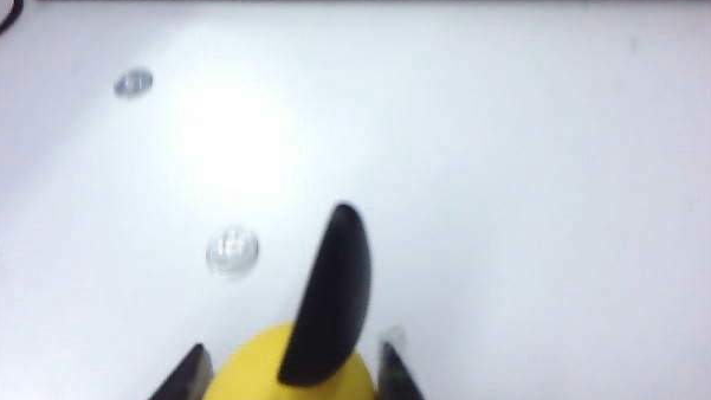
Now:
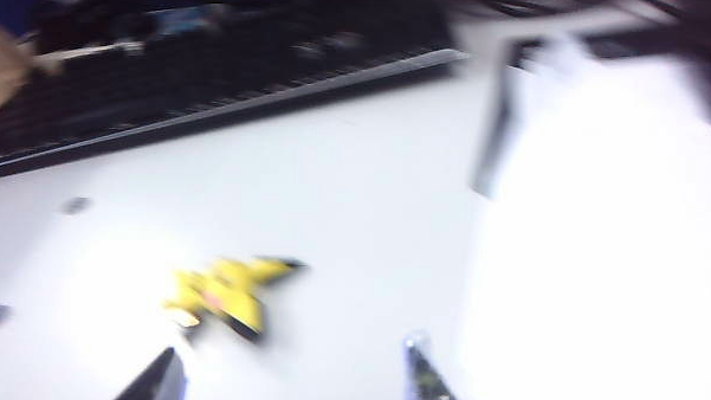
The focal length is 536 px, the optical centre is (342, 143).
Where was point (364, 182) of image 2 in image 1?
[674, 205]
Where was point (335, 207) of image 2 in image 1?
[602, 247]
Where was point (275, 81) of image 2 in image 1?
out of view
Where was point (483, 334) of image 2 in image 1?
out of view
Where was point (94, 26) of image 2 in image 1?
out of view
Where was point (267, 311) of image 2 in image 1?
out of view
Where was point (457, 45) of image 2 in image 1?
out of view
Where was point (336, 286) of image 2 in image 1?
out of view
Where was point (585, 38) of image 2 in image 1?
out of view
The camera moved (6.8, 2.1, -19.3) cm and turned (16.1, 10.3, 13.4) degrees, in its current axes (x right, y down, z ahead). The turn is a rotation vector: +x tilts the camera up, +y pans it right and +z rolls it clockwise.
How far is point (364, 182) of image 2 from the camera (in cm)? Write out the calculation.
Same point in image 1: (674, 205)
Lens distortion: small
Corrected for the turn = (674, 205) rotated by (-16.1, -10.3, -13.4) degrees = (588, 285)
Shift in x = 588 - 364 = 224 px
Pixels from centre = 588 - 342 = 246 px
Depth = (focal length · move right - pixels from centre · move ahead) / shift = (536 · 6.8 - 246 · (-19.3)) / 224 = (3644.8 - (-4747.8)) / 224 = 8392.6 / 224 = 37.5 cm
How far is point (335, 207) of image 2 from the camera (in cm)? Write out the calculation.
Same point in image 1: (602, 247)
Lens distortion: small
Corrected for the turn = (602, 247) rotated by (-16.1, -10.3, -13.4) degrees = (541, 346)
Shift in x = 541 - 335 = 206 px
Pixels from centre = 541 - 342 = 199 px
Depth = (focal length · move right - pixels from centre · move ahead) / shift = (536 · 6.8 - 199 · (-19.3)) / 206 = (3644.8 - (-3840.7)) / 206 = 7485.5 / 206 = 36.3 cm
